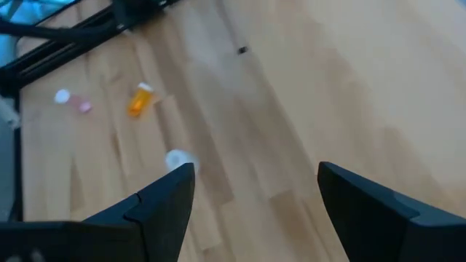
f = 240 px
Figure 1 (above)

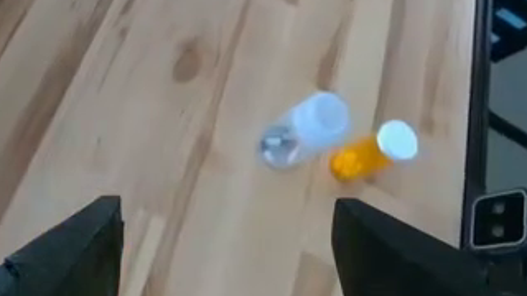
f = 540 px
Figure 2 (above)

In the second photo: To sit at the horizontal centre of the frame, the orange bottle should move left.
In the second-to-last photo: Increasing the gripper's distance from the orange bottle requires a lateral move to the right.
